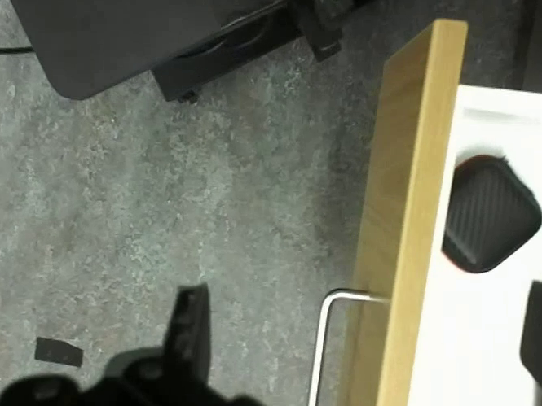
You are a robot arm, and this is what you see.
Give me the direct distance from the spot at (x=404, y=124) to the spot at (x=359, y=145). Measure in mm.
approx 837 mm
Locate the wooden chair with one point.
I can't spot any wooden chair.
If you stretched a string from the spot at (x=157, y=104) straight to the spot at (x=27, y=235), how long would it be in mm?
381 mm or so.
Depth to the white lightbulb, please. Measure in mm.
I can't spot any white lightbulb.
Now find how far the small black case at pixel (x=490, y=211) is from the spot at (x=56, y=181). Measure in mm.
Just about 974 mm.
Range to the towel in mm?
I can't find the towel in this picture.
